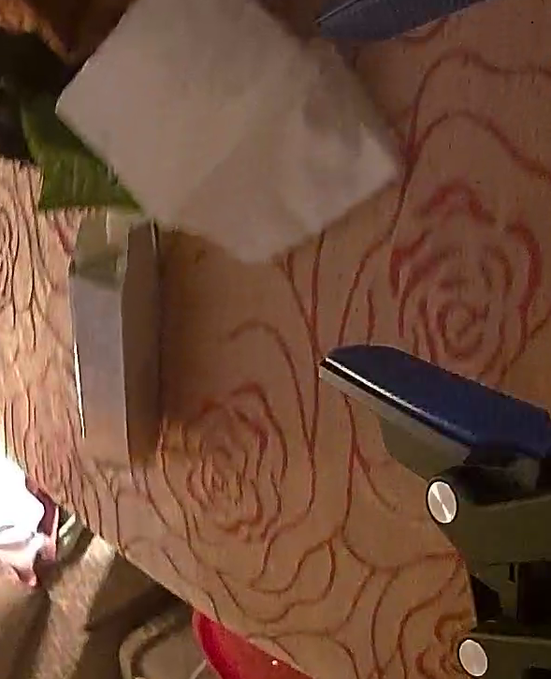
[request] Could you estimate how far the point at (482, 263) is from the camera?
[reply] 6.0 inches
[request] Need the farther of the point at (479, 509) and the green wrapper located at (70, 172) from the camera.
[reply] the green wrapper located at (70, 172)
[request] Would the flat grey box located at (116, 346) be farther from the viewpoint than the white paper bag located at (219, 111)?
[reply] yes
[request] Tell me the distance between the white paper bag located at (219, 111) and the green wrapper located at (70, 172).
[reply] 2.5 inches
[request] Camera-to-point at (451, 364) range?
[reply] 6.6 inches
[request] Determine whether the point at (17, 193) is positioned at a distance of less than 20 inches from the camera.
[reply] yes
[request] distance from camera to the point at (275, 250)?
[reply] 7.0 inches
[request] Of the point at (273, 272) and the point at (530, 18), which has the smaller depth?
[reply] the point at (530, 18)
